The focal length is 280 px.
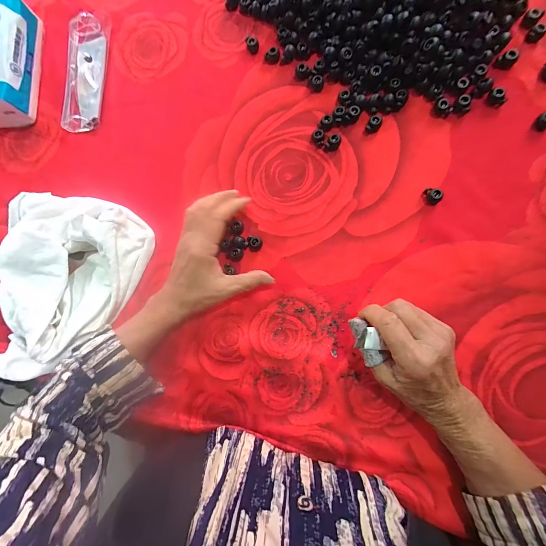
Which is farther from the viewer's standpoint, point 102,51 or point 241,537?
point 102,51

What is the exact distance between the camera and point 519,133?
30.2 centimetres

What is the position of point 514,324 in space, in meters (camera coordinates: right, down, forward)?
(0.241, 0.052, 0.285)

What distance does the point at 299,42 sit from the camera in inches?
13.55

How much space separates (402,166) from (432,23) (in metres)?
0.141

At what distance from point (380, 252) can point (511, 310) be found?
0.455ft

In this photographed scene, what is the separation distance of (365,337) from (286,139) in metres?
0.249

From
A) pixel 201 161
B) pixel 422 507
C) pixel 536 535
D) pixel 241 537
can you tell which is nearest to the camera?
pixel 241 537

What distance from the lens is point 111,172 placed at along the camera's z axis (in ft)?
1.259

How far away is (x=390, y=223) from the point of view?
317mm

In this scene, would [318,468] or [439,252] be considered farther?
[439,252]

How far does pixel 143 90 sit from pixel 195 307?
1.001 feet

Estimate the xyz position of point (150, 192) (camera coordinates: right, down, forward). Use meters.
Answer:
(-0.162, -0.107, 0.376)

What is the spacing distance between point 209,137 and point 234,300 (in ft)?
0.686

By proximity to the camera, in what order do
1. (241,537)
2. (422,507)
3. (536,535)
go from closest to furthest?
(241,537)
(536,535)
(422,507)

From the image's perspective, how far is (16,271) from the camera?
32.6 cm

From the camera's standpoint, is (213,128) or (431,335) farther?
(213,128)

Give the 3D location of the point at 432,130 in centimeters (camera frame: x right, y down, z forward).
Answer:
(17.8, -15.9, 31.7)

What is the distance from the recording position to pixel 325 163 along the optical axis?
337mm

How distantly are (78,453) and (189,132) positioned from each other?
36.9 centimetres

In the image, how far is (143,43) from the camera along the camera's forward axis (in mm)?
385

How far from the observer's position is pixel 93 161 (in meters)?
0.387

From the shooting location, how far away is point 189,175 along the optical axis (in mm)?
364
